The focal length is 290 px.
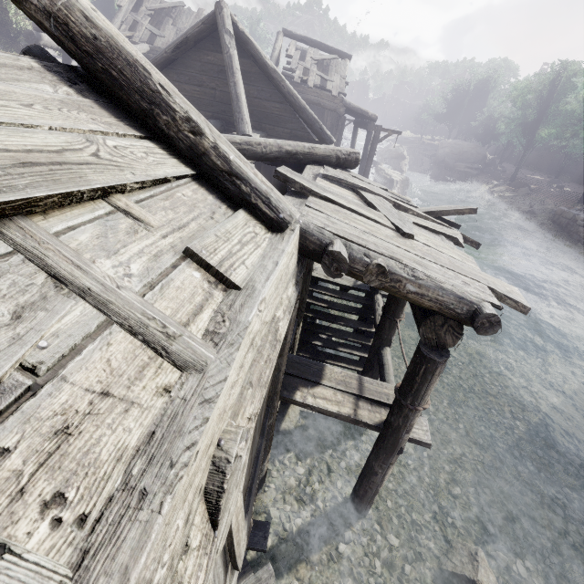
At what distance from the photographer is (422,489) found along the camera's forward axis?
673cm

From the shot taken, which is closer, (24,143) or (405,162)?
(24,143)

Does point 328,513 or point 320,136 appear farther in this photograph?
point 320,136

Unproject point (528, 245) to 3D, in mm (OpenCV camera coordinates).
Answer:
(17524, -3410, 21609)

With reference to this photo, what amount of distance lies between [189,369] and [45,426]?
54 centimetres

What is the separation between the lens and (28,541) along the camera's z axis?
0.78 metres

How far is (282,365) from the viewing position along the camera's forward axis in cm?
417

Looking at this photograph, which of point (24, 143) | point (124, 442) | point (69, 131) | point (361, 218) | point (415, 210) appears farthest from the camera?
point (415, 210)

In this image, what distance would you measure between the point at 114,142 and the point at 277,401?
4.00 meters

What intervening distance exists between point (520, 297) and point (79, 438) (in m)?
5.00

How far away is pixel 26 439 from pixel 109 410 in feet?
0.77

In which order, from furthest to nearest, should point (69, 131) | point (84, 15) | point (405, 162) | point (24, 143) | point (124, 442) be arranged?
point (405, 162)
point (84, 15)
point (69, 131)
point (24, 143)
point (124, 442)

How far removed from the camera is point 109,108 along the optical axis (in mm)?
2420

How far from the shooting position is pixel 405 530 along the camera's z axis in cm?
599

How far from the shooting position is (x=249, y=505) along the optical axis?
3.42m

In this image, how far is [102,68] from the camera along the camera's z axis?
2326 millimetres

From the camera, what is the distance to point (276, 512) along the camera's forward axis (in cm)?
571

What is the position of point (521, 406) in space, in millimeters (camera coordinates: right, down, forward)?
(7337, 3661, 9336)

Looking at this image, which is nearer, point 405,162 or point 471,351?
point 471,351

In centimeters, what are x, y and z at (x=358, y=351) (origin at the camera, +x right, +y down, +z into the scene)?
(182, 164, 803)

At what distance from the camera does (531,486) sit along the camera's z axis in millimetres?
7250

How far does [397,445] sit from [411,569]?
2940 mm

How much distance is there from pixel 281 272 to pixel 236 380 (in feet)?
3.52
